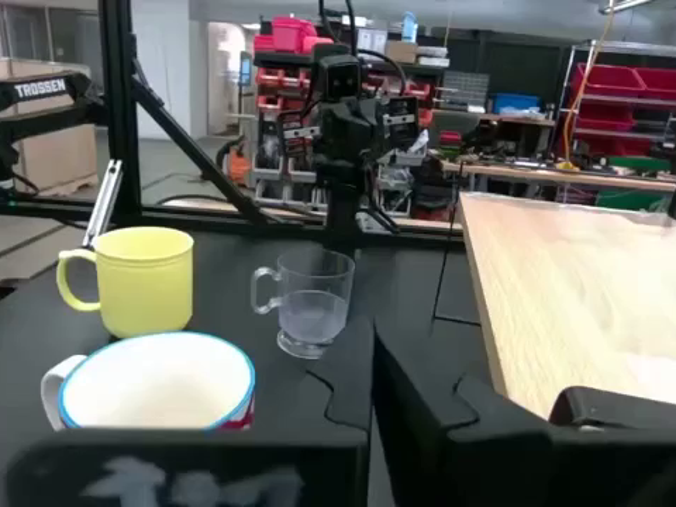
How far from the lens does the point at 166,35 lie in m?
4.428

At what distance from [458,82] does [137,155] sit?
3368mm

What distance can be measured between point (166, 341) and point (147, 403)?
1.28 inches

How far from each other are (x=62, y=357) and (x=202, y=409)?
0.803 feet

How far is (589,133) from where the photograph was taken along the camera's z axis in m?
3.357

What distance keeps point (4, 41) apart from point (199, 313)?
4921 mm

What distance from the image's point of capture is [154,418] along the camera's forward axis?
22.8 cm

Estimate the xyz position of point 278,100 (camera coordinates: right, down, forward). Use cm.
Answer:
(-34.7, -88.4, 261.0)

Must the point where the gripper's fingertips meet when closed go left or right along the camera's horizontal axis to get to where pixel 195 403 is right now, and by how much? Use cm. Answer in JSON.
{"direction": "left", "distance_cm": 8.2}

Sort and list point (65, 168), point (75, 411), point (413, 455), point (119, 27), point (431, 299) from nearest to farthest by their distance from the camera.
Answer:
point (413, 455), point (75, 411), point (431, 299), point (119, 27), point (65, 168)

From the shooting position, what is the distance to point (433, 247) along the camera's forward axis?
778 mm

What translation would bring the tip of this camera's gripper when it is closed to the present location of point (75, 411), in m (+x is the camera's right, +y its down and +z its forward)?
(-0.119, 0.049, 0.079)

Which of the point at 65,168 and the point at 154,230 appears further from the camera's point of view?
the point at 65,168

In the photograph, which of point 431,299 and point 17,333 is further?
point 431,299

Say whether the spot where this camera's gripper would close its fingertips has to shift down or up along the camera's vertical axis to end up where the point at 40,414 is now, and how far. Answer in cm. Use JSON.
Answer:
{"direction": "down", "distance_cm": 10.1}

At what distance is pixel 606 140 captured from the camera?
340.2cm

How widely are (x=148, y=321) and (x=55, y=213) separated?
0.511m

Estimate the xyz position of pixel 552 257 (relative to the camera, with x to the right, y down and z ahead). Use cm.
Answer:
(14.2, 0.2, 30.3)

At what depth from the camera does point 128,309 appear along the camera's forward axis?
1.324ft

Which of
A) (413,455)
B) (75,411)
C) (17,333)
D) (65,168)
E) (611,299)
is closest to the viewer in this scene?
(413,455)

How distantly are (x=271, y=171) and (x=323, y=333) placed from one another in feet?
7.391

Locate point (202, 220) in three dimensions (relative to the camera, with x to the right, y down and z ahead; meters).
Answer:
(-0.234, -0.057, 0.772)

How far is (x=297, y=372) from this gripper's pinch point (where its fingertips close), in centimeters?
31.6

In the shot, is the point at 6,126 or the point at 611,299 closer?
the point at 611,299

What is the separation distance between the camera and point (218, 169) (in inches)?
29.50

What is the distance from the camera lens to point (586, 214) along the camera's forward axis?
1.434 ft

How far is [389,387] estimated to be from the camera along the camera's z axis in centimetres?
8.2
